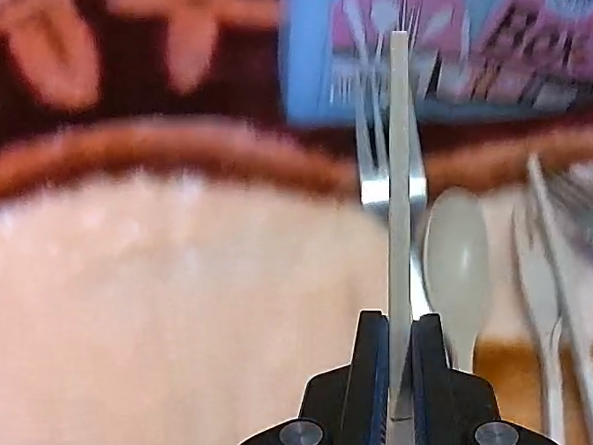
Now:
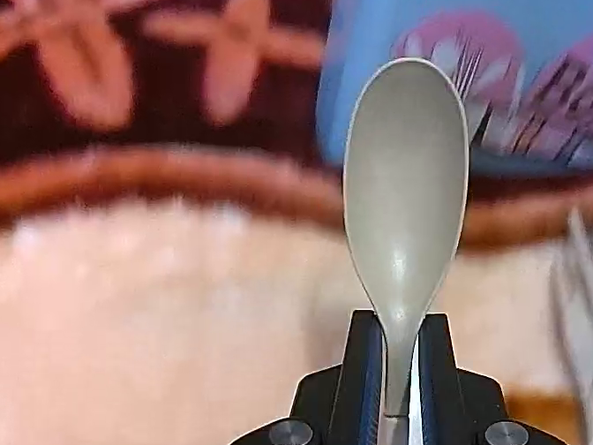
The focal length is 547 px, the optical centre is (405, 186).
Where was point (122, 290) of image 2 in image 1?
[91, 262]
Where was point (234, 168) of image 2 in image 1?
[192, 135]
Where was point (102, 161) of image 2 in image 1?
[70, 141]
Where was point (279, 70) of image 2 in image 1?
[236, 34]
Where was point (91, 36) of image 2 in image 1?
[58, 20]
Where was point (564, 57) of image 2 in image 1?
[509, 3]
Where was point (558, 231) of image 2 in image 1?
[518, 177]
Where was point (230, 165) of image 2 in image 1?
[189, 133]
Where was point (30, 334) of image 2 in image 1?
[12, 312]
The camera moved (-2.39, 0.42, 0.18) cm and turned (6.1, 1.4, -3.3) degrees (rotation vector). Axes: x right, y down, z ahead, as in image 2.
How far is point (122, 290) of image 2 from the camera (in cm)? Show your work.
Same point in image 1: (91, 262)
Lens distortion: too large to triangulate
Estimated depth: about 16.7 cm
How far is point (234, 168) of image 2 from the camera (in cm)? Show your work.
Same point in image 1: (192, 135)
Lens distortion: too large to triangulate
Estimated depth: about 21.3 cm
